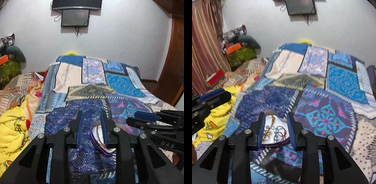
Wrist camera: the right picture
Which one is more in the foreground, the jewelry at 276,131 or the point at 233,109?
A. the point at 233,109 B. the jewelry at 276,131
B
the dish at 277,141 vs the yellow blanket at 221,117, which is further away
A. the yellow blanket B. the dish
A
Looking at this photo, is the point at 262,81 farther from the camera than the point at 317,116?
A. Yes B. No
A
